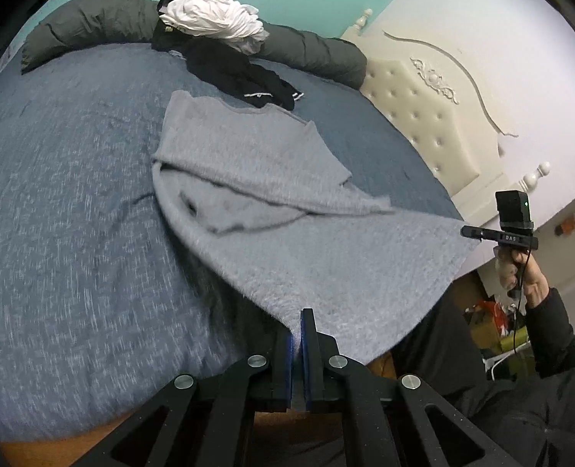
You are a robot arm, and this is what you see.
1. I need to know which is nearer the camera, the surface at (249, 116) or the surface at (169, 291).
the surface at (169, 291)
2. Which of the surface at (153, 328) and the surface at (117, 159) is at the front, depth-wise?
the surface at (153, 328)
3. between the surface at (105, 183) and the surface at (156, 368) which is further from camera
the surface at (105, 183)
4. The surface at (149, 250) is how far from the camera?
0.258 m
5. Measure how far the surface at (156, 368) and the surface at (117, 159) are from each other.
0.329 m
